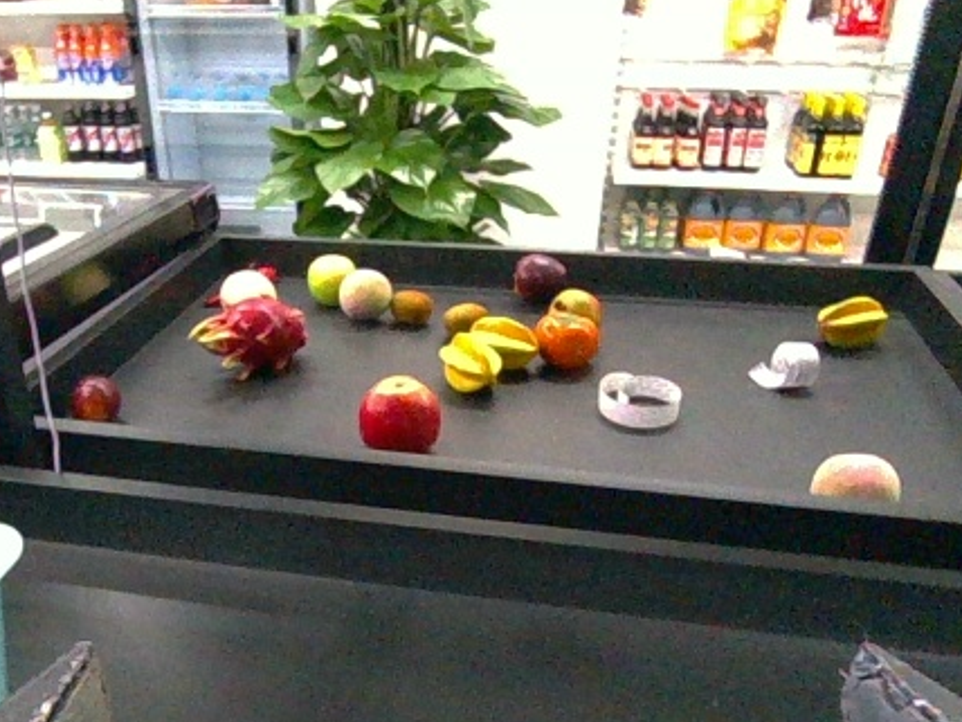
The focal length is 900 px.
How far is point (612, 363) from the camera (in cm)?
122.8
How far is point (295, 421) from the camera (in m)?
1.09
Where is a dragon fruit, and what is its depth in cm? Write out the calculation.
Position in the image: (255, 331)
Edge pixels: (225, 308), (288, 362)
Apparent size = √((288 - 225)² + (362 - 308)²) = 83 px
Actual size ≈ 11.2 cm
Distance from the camera = focal length · actual size / apparent size = 900 · 11.2 / 83 = 121.4 cm
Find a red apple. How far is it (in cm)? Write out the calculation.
Position in the image: (398, 419)
Edge pixels: (360, 413), (439, 413)
Apparent size = 439 - 360 = 79 px
Actual size ≈ 9.0 cm
Distance from the camera = focal length · actual size / apparent size = 900 · 9.0 / 79 = 102.5 cm
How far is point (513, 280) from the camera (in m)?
1.48
